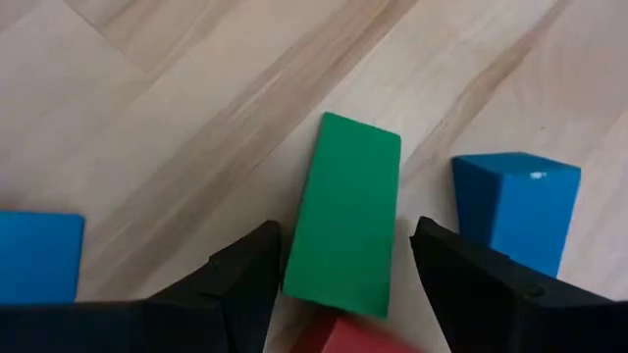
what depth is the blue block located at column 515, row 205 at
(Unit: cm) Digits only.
9.5
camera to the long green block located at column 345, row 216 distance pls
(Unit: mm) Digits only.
93
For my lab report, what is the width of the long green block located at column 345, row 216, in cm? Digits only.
2.9
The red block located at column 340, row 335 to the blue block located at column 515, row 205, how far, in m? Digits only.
0.064
